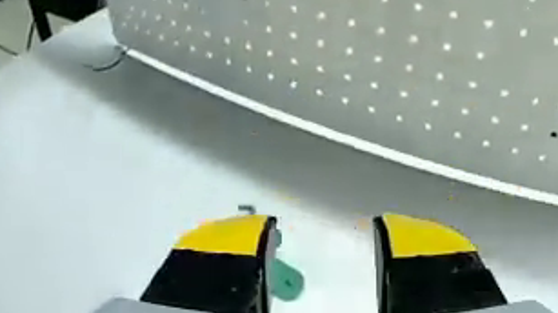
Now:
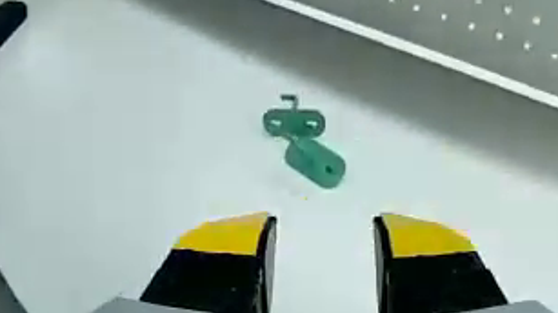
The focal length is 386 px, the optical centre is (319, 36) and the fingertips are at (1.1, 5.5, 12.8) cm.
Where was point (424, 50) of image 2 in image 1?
[380, 147]
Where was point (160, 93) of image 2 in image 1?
[119, 201]
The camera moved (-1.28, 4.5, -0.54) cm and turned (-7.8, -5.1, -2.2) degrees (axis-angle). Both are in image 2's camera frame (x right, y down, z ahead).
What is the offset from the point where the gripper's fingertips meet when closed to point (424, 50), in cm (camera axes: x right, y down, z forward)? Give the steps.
Same point in image 1: (380, 147)
Lens distortion: too large to triangulate
Depth by eye ≈ 35.3 cm
Right of the camera ≈ 9.9 cm
Down from the camera ≈ 1.3 cm
Offset = (right, down, depth) - fingertips = (9.9, 1.3, 35.3) - (1.1, 5.5, 12.8) = (8.8, -4.2, 22.5) cm
Is that point where the fingertips would close? no
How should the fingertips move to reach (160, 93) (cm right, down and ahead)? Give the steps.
Same point in image 1: (119, 201)
Lens distortion: too large to triangulate
Depth by eye ≈ 31.1 cm
Right of the camera ≈ -13.7 cm
Down from the camera ≈ 5.0 cm
Offset = (right, down, depth) - fingertips = (-13.7, 5.0, 31.1) - (1.1, 5.5, 12.8) = (-14.8, -0.5, 18.3) cm
Is that point where the fingertips would close? no
